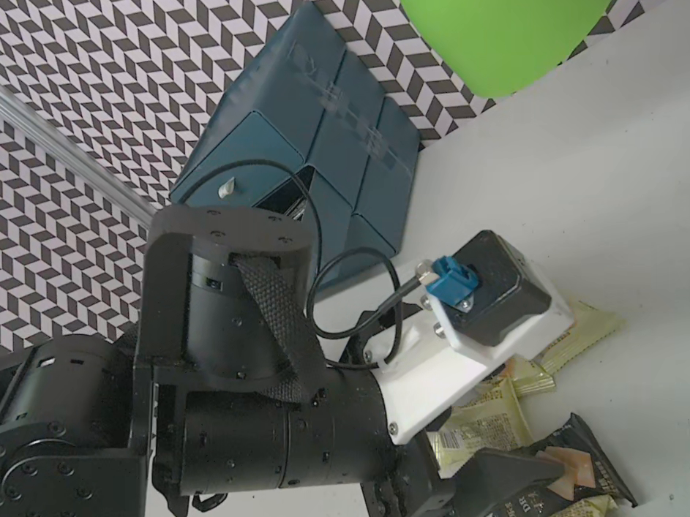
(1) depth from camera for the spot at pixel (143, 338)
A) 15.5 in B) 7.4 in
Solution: B
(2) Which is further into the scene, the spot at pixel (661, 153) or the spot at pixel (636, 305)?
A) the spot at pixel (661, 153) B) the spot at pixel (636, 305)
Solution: A
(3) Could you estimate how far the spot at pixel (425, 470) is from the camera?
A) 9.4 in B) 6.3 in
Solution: A
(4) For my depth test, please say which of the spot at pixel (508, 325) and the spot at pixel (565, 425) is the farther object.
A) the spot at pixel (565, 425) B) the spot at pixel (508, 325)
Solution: A
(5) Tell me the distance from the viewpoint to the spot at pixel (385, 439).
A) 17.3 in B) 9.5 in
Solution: B
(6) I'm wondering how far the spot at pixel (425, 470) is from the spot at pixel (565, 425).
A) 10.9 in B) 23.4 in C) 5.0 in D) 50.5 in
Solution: C
